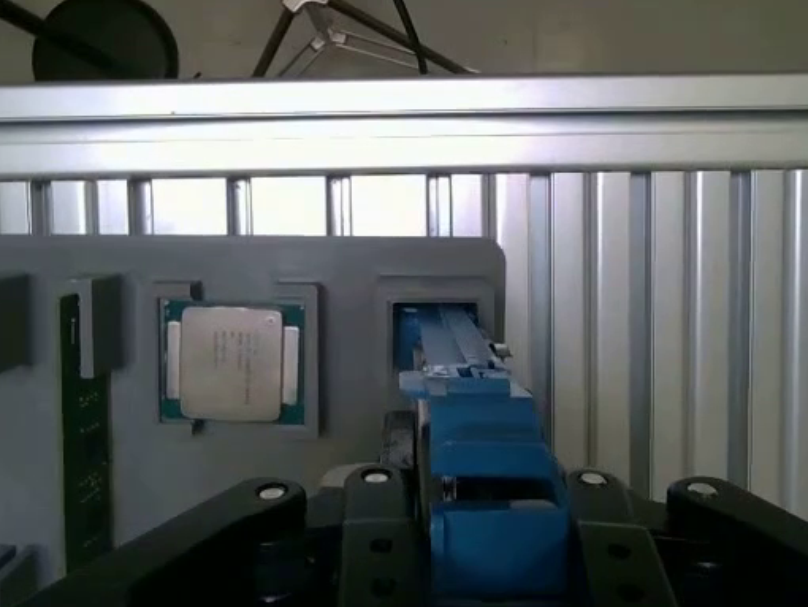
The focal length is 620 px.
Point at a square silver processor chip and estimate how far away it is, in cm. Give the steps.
Location: (232, 346)
Edges: (231, 308), (231, 419)
Apparent size = 419 - 308 = 111 px
Physical size ≈ 4.1 cm
Distance from the camera = focal length * physical size / apparent size = 620 * 4.1 / 111 = 22.9 cm
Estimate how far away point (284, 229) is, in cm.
24.4
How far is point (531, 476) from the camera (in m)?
0.099
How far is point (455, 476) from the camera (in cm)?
9.9
